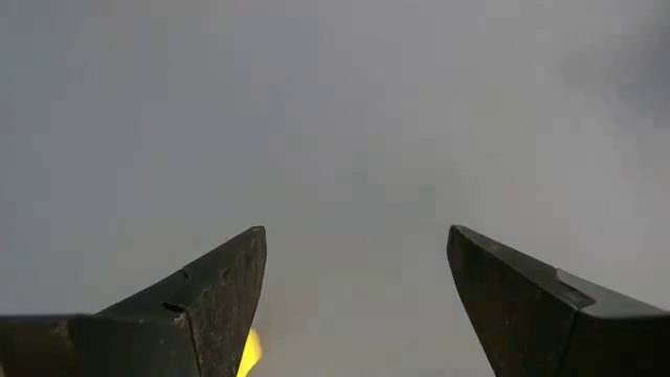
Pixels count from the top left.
Next, the distance between the spot at pixel (25,215) and the spot at pixel (593,203).
a) 13.3 inches
b) 9.0 inches
Answer:
a)
Judging from the image, how far is the spot at pixel (397,270) from the spot at pixel (518,311)?
a) 2.2 inches
b) 1.0 inches
c) 4.8 inches
Answer:
c)
Depth reading at the spot at pixel (593,203)?
a) 5.3 inches
b) 7.4 inches
Answer:
b)
Say the depth of the spot at pixel (25,215).
a) 8.2 inches
b) 3.8 inches
Answer:
a)
Where along the depth axis is the spot at pixel (173,158), counting from the camera?
a) 4.0 inches
b) 2.0 inches
c) 8.0 inches
Answer:
c)
